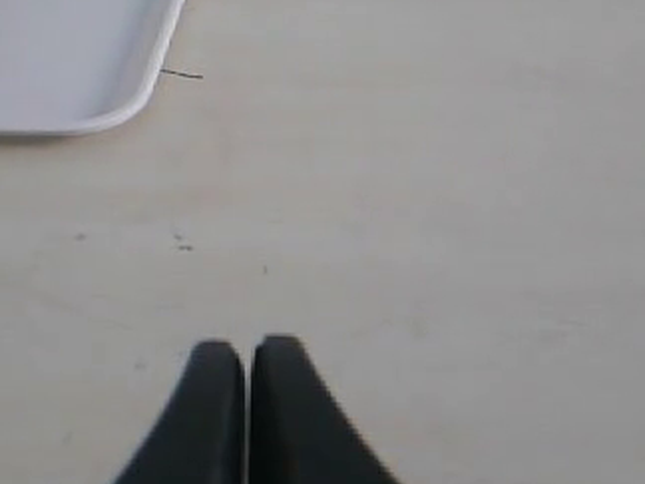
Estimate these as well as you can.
[request] The spot at (494, 273) is how far from the camera?
[reply] 14.2 inches.
[request] The spot at (64, 271) is how far from the camera?
[reply] 14.4 inches.
[request] The spot at (206, 98) is how far from the camera?
[reply] 17.7 inches.
[request] The spot at (401, 48) is how far from the camera?
[reply] 18.8 inches.
